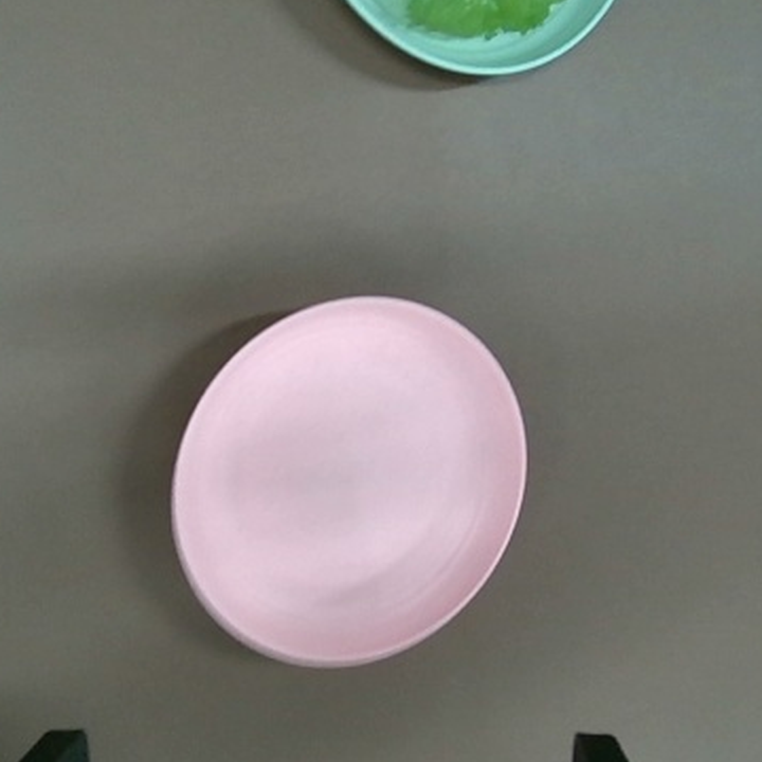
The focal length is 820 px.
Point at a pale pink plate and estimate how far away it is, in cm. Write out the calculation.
Position in the image: (348, 483)
Opposite edges: (214, 616), (483, 347)
Span in the image = sqrt((483 - 214)^2 + (616 - 347)^2) = 380 px
Actual span ≈ 19.9 cm
Distance = focal length * actual span / span in the image = 820 * 19.9 / 380 = 42.9 cm
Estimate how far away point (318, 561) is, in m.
0.455
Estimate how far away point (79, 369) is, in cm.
39.0
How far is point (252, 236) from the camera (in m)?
0.408
